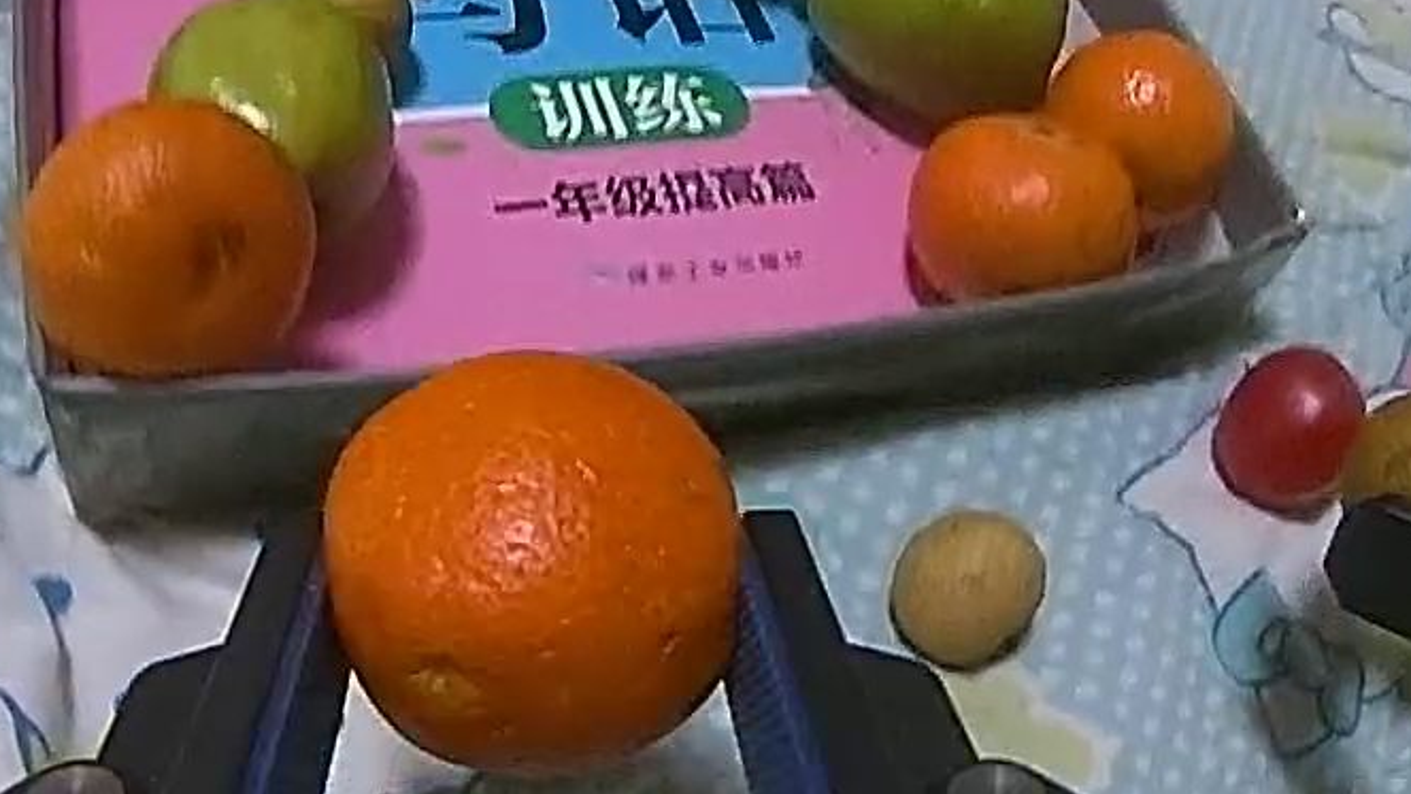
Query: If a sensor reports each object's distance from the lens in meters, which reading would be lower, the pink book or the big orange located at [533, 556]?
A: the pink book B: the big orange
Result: B: the big orange
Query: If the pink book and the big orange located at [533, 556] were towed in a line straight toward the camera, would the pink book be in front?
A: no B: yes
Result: A: no
